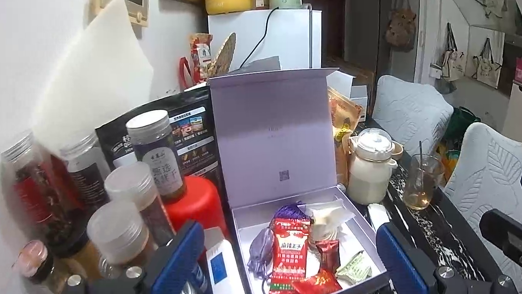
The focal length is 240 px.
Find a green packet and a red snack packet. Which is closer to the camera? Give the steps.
Green packet: at (356, 271), depth ≈ 34.5 cm
Red snack packet: at (292, 233), depth ≈ 38.5 cm
Depths: 34.5 < 38.5
Closer: green packet
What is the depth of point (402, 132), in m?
0.803
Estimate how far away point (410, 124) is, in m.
0.762
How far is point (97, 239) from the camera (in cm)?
14.6
